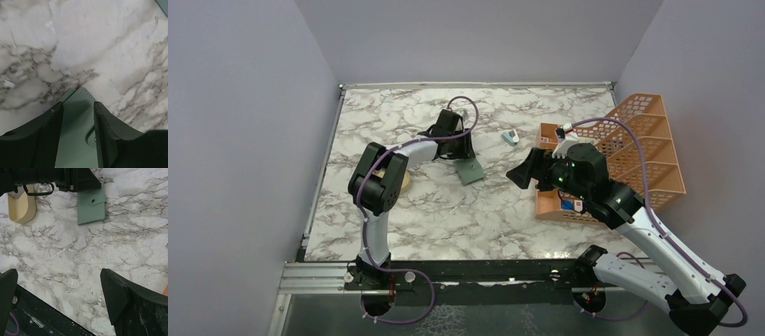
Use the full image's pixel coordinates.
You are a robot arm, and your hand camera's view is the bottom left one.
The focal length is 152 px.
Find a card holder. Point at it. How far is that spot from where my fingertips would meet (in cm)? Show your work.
Where the fingertips would meet: at (59, 271), depth ≈ 14.9 cm
Card holder: at (90, 208), depth ≈ 39.7 cm
Forward = object depth - fingertip depth = 39.7 - 14.9 = 24.8 cm
Right of the fingertips ≈ 7.1 cm
Down from the fingertips ≈ -13.5 cm
Total distance = √(forward² + right² + down²) = √(24.8² + 7.1² + (-13.5)²) = 29.1 cm
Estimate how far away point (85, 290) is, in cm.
39.4
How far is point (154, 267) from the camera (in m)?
0.313
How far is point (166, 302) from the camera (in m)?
0.064
